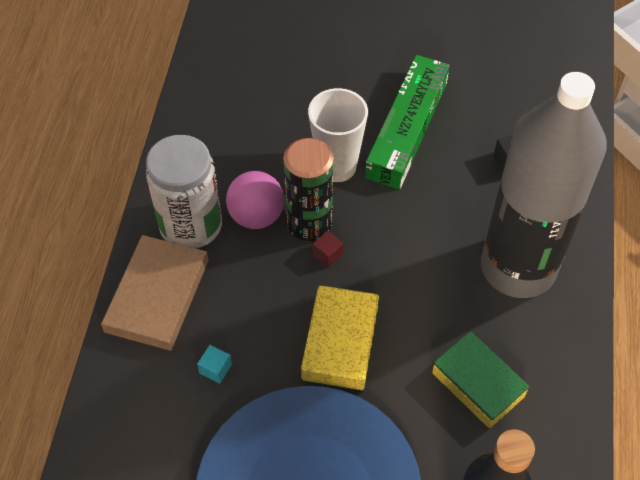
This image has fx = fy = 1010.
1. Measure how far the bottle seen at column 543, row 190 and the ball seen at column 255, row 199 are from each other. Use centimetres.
My estimate is 33.2 centimetres.
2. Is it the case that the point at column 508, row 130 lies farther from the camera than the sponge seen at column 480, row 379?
Yep
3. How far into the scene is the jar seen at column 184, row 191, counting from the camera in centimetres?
It's 107.4 centimetres away.
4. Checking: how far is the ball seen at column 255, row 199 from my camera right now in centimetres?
Estimated at 113.3 centimetres.
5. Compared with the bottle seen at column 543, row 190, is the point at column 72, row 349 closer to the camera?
Nope
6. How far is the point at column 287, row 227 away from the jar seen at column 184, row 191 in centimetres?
About 15.8 centimetres.
